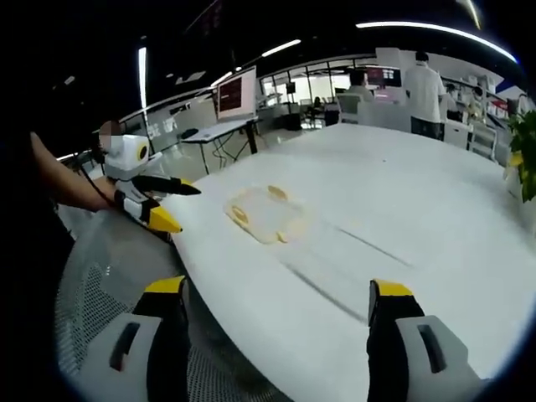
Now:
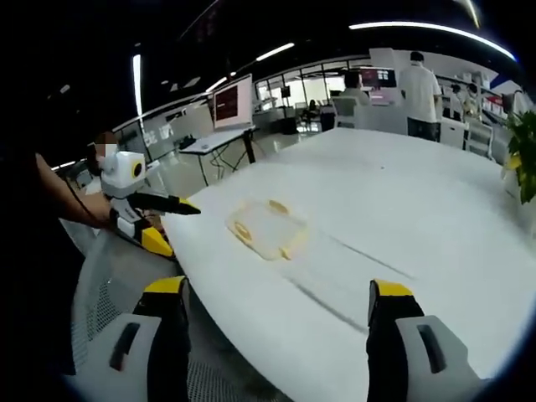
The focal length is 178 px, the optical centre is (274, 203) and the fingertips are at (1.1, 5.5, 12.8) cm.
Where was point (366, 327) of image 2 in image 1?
[366, 319]
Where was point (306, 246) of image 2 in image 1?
[304, 231]
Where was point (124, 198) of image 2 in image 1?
[129, 181]
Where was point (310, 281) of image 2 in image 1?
[307, 266]
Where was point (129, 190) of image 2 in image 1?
[134, 172]
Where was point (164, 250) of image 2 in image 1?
[171, 227]
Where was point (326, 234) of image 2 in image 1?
[325, 221]
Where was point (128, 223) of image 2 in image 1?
[135, 203]
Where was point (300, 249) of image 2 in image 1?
[298, 234]
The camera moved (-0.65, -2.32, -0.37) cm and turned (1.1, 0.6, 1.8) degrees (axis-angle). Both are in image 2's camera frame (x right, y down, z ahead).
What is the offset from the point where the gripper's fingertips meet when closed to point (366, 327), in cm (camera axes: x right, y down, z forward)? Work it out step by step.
In image 1: (366, 319)
Lens distortion: too large to triangulate
Depth ≈ 15.8 cm
Right of the camera ≈ 11.4 cm
Down from the camera ≈ 15.3 cm
Offset = (right, down, depth) − fingertips = (11.4, 15.3, 15.8) − (1.1, 5.5, 12.8) = (10.3, 9.8, 3.0) cm
Would the fingertips close on that exact spot? no
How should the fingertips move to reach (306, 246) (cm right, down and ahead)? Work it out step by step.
In image 1: (304, 231)
Lens distortion: too large to triangulate
Depth ≈ 30.3 cm
Right of the camera ≈ 5.8 cm
Down from the camera ≈ 7.5 cm
Offset = (right, down, depth) − fingertips = (5.8, 7.5, 30.3) − (1.1, 5.5, 12.8) = (4.7, 2.0, 17.5) cm
Would the fingertips close on that exact spot? no
